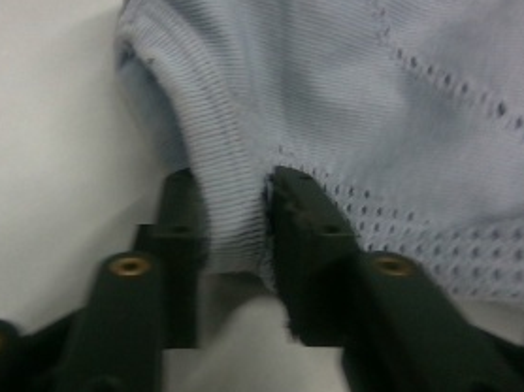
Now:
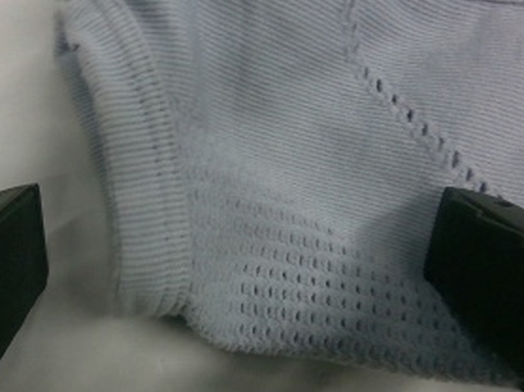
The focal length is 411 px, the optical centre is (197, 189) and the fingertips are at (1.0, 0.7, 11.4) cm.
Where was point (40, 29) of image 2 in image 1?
[100, 48]
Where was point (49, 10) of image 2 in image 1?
[108, 31]
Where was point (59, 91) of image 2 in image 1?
[122, 100]
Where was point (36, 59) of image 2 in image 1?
[100, 75]
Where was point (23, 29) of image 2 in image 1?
[86, 50]
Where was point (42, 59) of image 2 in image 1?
[105, 74]
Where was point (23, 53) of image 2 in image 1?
[88, 71]
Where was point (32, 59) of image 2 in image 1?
[97, 75]
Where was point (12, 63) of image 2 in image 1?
[80, 79]
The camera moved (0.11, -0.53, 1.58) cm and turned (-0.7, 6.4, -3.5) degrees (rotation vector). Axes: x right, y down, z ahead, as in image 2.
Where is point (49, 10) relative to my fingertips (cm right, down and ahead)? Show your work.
Match in image 1: (108, 31)
Lens distortion: small
Without the rotation = (108, 31) rotated by (0.7, -6.4, 3.5) degrees = (68, 14)
Parallax in x = 68 − 49 = 19 px
Pixels from centre = 68 − 197 = -129 px
Depth = (focal length × move right − pixels from centre × move ahead) / parallax = (411 × 0.11 − (-129) × 1.58) / 19 = (45.21 − (-203.82)) / 19 = 249.03 / 19 = 13.1 cm
Right of the camera = (x − centre x) × depth / focal length = (49 − 197) × 13.1 / 411 = -4.7 cm
Down from the camera = (y − centre y) × depth / focal length = (10 − 189) × 13.1 / 411 = -5.7 cm
From the fingertips = (right, down, depth) − fingertips = (-4.7, -5.7, 13.1) − (1.0, 0.7, 11.4) = (-5.7, -6.4, 1.7) cm
Between the fingers? no
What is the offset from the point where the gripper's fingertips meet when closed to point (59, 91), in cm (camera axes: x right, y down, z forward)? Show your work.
Match in image 1: (122, 100)
Lens distortion: small
Without the rotation = (122, 100) rotated by (0.7, -6.4, 3.5) degrees = (79, 86)
Parallax in x = 79 − 59 = 20 px
Pixels from centre = 79 − 197 = -118 px
Depth = (focal length × move right − pixels from centre × move ahead) / parallax = (411 × 0.11 − (-118) × 1.58) / 20 = (45.21 − (-186.44)) / 20 = 231.65 / 20 = 11.6 cm
Right of the camera = (x − centre x) × depth / focal length = (59 − 197) × 11.6 / 411 = -3.9 cm
Down from the camera = (y − centre y) × depth / focal length = (91 − 189) × 11.6 / 411 = -2.8 cm
From the fingertips = (right, down, depth) − fingertips = (-3.9, -2.8, 11.6) − (1.0, 0.7, 11.4) = (-4.9, -3.5, 0.2) cm
Between the fingers? no
